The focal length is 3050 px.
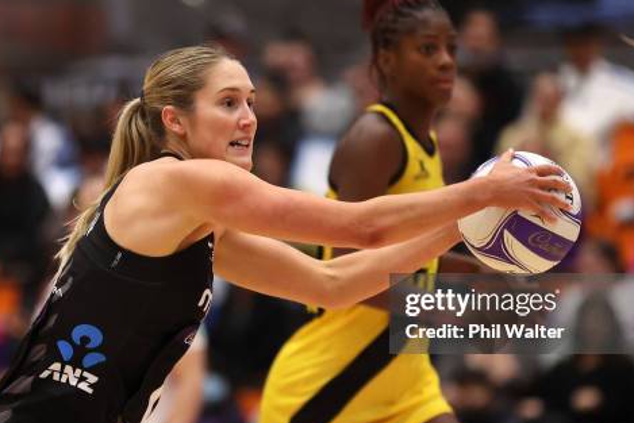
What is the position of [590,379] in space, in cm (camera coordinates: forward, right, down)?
(1601, 143, 88)

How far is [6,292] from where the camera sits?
21.5m

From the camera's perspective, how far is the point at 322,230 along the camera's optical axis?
25.6 ft

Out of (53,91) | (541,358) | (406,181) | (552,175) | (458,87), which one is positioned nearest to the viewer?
(552,175)

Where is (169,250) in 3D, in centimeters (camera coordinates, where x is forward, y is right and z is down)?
(803, -39, 10)

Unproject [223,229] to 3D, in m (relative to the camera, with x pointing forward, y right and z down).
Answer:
(8.87, -0.27, 0.05)

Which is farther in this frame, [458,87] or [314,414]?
[458,87]

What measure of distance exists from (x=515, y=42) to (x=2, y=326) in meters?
4.52

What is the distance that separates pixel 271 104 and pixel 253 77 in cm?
184

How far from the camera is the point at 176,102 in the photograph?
8.39m

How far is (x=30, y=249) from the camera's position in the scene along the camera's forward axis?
21717 millimetres

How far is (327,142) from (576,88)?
1.75m

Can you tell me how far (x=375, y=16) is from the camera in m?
10.7

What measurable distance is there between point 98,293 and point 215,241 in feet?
3.15

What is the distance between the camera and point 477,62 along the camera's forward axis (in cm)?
1991

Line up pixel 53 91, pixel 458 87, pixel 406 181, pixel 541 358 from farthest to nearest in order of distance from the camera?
pixel 53 91 → pixel 458 87 → pixel 541 358 → pixel 406 181

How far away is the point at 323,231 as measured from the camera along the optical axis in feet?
25.6

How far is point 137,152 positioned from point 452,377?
27.0 feet

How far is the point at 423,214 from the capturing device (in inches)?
302

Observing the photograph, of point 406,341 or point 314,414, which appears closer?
point 406,341

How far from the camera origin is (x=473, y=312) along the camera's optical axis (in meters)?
8.33

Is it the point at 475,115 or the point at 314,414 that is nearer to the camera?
the point at 314,414

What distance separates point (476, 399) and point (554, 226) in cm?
828
